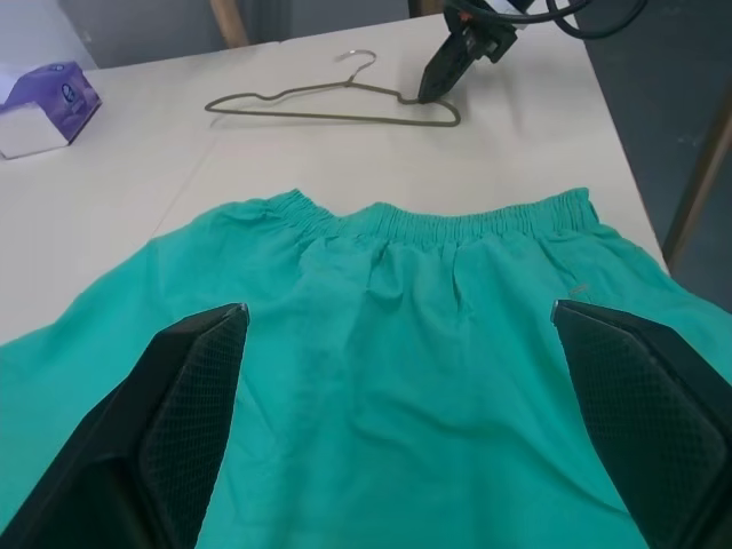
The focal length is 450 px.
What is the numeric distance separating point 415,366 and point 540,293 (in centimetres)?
7.3

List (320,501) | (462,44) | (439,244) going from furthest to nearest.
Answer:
1. (462,44)
2. (439,244)
3. (320,501)

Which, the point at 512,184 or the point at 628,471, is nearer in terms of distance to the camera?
the point at 628,471

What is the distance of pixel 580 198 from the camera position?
0.876 ft

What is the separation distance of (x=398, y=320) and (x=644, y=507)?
177 millimetres

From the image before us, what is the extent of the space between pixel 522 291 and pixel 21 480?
279 mm

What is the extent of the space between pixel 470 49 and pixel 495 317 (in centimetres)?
25.9

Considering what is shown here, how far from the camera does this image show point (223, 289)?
281mm

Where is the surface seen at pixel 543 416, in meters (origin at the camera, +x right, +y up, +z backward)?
(0.080, -0.063, -0.201)

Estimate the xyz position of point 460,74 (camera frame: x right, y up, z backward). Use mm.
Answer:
(85, 181, -403)

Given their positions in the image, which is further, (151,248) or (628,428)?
(151,248)

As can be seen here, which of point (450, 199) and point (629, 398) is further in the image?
point (450, 199)

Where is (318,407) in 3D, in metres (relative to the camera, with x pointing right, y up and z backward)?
(-0.024, -0.065, -0.224)

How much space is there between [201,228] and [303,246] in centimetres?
7.3

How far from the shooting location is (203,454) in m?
0.076

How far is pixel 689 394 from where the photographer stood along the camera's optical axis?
0.210ft

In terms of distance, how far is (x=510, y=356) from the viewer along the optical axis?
22.2 centimetres

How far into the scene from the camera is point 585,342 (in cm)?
9.1

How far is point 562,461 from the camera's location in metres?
0.190

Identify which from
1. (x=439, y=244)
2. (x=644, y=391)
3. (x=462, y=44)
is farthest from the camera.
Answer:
(x=462, y=44)

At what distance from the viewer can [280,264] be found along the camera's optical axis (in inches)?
11.44

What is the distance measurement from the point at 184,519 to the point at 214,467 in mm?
13

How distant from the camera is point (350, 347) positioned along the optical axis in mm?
237
